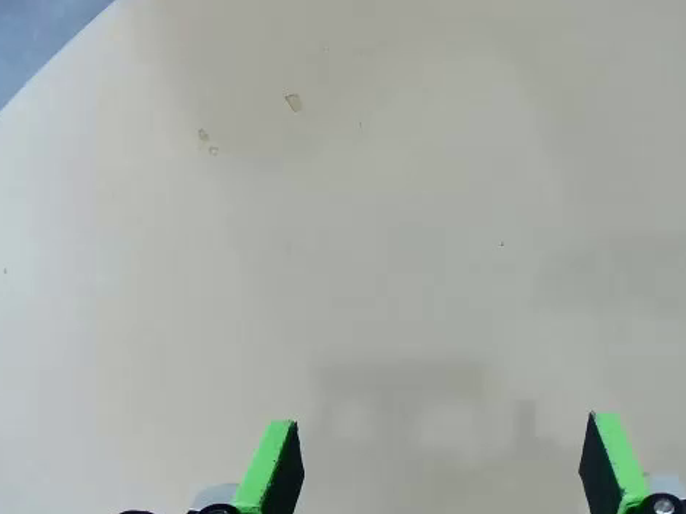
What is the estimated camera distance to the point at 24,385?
12.16 inches

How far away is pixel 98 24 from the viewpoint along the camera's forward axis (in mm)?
347

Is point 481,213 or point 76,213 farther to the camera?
point 76,213

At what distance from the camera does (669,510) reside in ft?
0.264

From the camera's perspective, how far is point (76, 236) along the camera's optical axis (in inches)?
12.33

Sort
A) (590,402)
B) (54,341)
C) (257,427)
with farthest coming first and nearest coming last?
(54,341), (257,427), (590,402)

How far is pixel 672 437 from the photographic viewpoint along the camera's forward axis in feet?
0.646

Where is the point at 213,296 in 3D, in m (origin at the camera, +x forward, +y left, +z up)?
(0.275, 0.069, -0.021)

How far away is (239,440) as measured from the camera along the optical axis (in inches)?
10.11

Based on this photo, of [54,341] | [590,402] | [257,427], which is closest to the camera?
[590,402]

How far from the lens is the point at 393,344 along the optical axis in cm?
24.3

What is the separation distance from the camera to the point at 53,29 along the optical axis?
171.2 cm

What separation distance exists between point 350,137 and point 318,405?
13.5cm

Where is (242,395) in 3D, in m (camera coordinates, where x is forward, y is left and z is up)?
(0.260, 0.051, -0.071)

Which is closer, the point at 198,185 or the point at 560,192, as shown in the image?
the point at 560,192

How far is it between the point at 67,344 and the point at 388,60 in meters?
0.257

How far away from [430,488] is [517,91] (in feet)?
0.646

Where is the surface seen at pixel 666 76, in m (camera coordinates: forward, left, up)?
(0.224, -0.165, 0.093)

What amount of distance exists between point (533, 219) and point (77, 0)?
6.856ft

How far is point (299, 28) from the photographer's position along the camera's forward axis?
11.42 inches

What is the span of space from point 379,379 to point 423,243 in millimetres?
67

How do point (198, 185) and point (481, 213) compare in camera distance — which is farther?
point (198, 185)

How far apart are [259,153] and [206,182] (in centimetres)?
3.6
